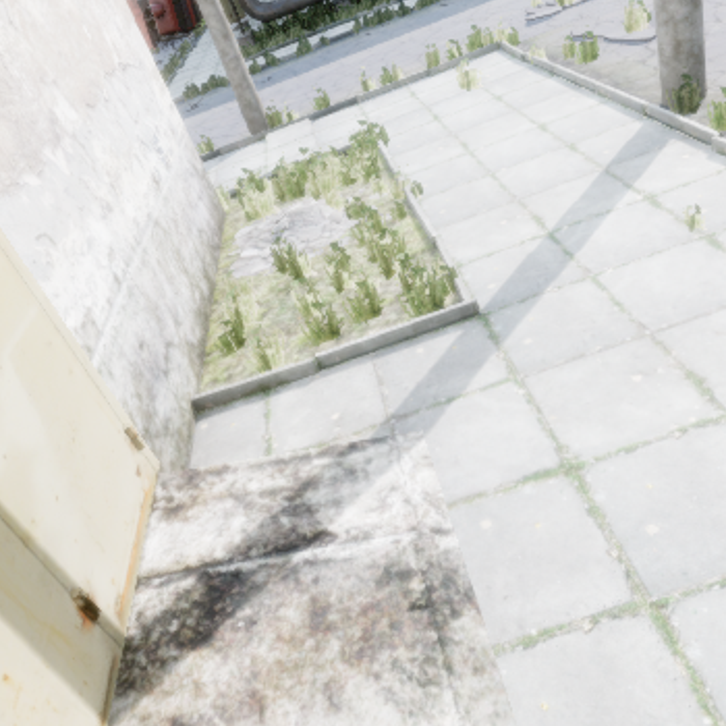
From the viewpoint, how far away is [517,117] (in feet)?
31.5

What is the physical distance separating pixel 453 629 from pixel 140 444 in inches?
95.0

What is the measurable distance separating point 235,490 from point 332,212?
497 cm

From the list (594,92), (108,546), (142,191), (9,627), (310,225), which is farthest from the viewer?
(594,92)

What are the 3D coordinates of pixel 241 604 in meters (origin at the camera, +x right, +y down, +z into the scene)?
(-0.69, 1.36, 3.79)

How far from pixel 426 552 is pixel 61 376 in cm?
240

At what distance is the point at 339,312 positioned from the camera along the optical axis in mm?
6688

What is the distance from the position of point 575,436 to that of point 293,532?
1918 millimetres

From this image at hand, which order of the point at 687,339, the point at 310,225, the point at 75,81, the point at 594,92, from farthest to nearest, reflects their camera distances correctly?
the point at 594,92
the point at 310,225
the point at 75,81
the point at 687,339

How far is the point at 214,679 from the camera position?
343 centimetres

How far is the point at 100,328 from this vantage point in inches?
184

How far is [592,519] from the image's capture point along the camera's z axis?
3822mm

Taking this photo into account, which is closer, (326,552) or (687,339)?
(326,552)

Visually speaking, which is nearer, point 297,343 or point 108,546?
point 108,546

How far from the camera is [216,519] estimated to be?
436 centimetres

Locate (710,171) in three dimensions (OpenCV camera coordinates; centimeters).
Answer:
(343, -190, 655)

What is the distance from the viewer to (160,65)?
32637 mm

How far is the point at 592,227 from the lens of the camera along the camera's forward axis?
6.42m

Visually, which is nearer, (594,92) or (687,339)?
(687,339)

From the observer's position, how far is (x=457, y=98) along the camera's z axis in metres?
11.3

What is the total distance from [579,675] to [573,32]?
1189cm

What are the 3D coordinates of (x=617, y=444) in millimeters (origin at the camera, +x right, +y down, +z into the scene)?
(1587, 508, 4190)

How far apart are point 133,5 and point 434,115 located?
36.8m
